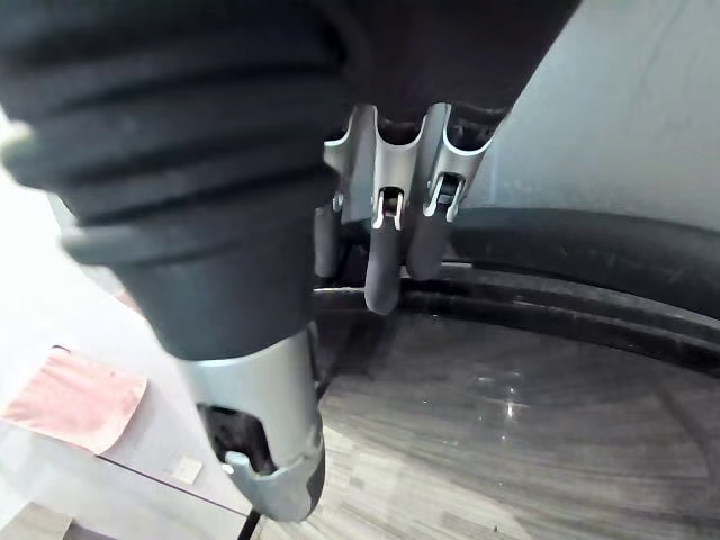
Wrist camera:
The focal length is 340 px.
[request] Guess how far the surface at x=708, y=246 is from the lens. Answer in meters. Return JSON.
[reply] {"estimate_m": 0.128}
[request] How far back from the lens is the surface at x=376, y=402? Answer in meters. Return JSON.
[reply] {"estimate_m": 0.242}
[request] Tell me the distance from the viewpoint to the surface at x=181, y=311. Answer in meters. Return JSON.
[reply] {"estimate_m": 0.061}
[request] Not the pixel distance, the real one: how far is the surface at x=376, y=402 from the surface at x=531, y=443? Answer in meters. Return JSON.
[reply] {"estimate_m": 0.100}
[request] Is the surface at x=531, y=443 out past 0.3 m from the camera? Return JSON.
[reply] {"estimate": false}
[request] What's the distance to the surface at x=309, y=459 from the camera position? Answer in meters. Return JSON.
[reply] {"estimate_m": 0.082}
[request] what is distance of the surface at x=109, y=413 to the camera
Answer in meters. Return JSON.
[reply] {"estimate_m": 1.030}
